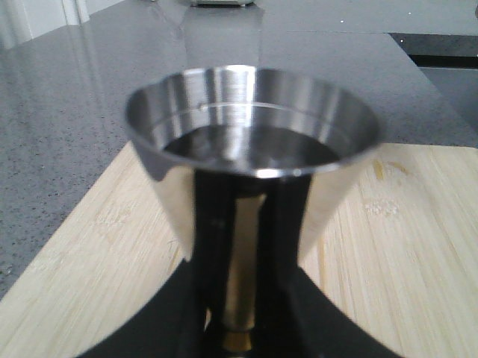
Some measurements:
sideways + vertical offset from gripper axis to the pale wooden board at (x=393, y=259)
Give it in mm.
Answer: The gripper should go 81 mm right and 41 mm down.
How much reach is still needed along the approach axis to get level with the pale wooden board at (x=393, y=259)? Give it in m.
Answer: 0.063 m or so.
